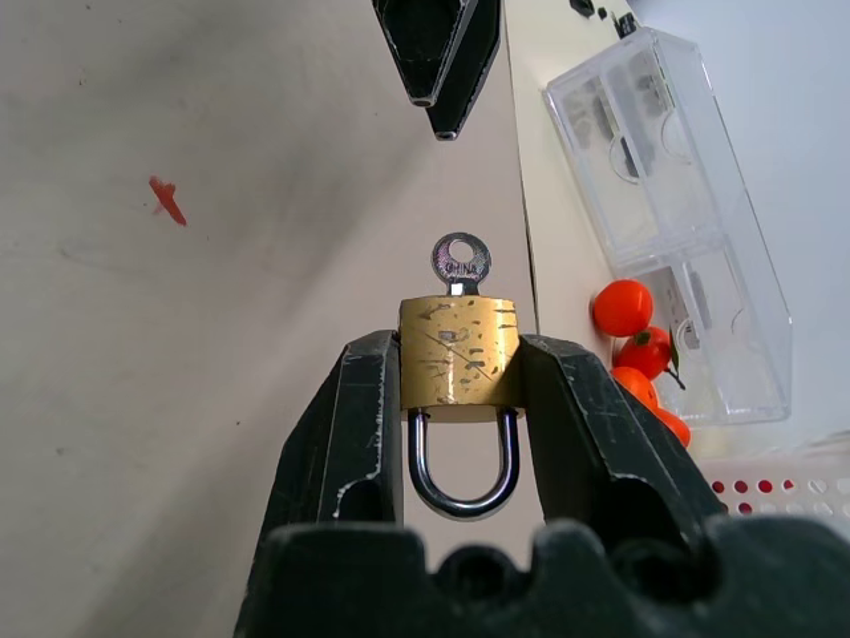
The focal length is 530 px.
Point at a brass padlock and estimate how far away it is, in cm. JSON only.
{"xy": [461, 332], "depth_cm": 9.7}
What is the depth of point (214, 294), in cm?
16.1
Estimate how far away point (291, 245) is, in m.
0.188
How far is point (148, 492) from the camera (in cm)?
13.3
